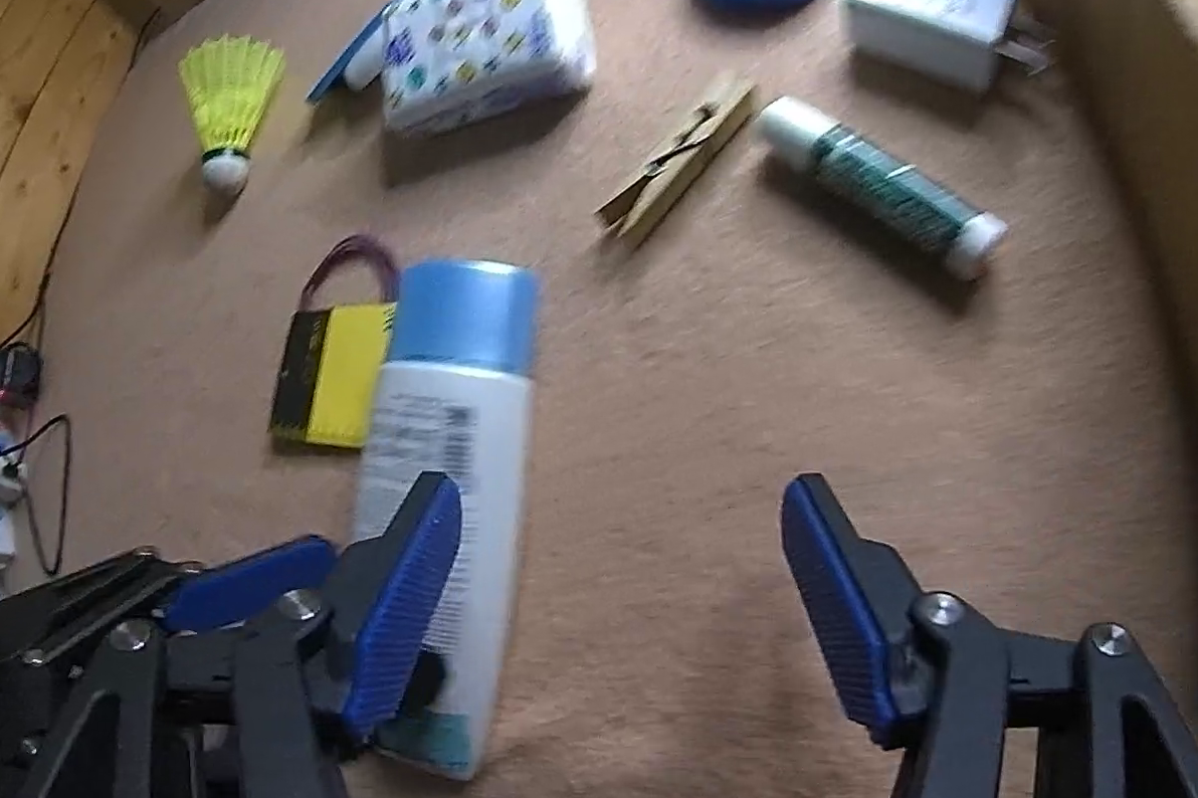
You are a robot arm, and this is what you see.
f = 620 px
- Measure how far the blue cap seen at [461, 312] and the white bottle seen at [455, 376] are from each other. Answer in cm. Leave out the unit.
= 1.8
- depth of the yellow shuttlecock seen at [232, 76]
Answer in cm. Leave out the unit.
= 25.5
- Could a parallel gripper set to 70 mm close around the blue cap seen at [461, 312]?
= yes
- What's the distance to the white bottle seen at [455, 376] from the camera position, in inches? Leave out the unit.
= 6.3
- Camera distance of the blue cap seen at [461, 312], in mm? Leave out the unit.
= 166
